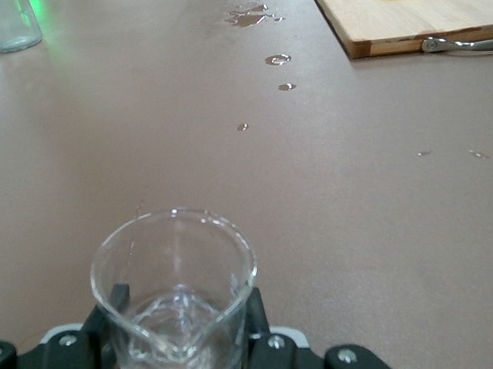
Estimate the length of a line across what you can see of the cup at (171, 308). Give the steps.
Physical size ≈ 4.9 cm
Endpoints: (99, 308), (245, 308)
Size in pixels = 245 - 99 = 146 px
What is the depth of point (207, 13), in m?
0.570
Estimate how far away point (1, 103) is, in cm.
40.9
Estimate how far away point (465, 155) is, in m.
0.229
